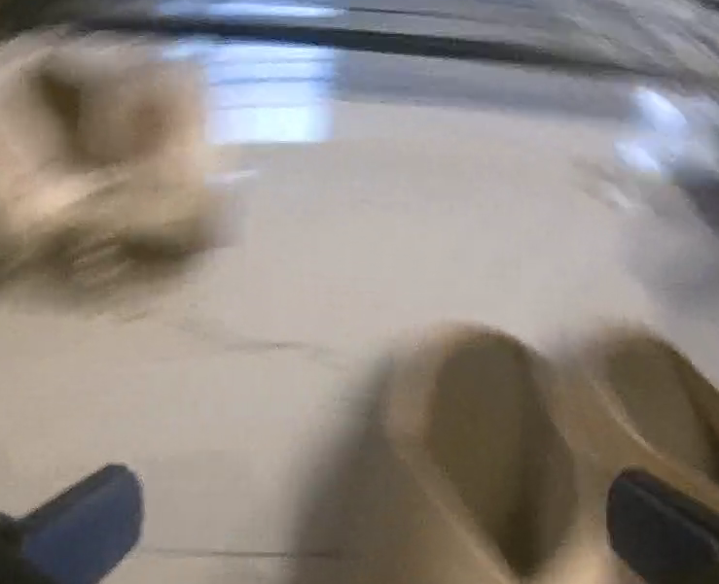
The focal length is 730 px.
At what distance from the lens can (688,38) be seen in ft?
2.562

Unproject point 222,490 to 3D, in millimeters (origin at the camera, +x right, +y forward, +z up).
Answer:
(-53, 266, -76)

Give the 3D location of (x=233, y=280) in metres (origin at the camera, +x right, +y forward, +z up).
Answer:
(-0.063, 0.355, 0.006)

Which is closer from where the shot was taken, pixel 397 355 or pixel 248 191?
pixel 397 355

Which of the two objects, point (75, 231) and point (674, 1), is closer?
point (75, 231)

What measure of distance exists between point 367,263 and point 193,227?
0.101 m

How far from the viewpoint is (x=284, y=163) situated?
1.442ft

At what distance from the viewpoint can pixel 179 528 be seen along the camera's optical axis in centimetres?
25.2

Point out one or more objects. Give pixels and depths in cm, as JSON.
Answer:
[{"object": "white tiled floor", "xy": [210, 420], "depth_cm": 29.1}]

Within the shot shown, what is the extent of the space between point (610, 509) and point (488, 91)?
1.557ft

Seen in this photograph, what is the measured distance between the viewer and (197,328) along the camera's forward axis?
328 millimetres

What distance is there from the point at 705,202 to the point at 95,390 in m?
0.422

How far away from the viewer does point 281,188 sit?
1.379 ft

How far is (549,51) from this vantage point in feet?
1.705

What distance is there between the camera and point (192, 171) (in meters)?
0.310

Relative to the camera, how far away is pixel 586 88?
0.595 meters

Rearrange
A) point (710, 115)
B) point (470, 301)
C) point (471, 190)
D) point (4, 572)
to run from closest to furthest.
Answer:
point (4, 572), point (470, 301), point (471, 190), point (710, 115)

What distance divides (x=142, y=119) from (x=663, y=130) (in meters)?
0.431
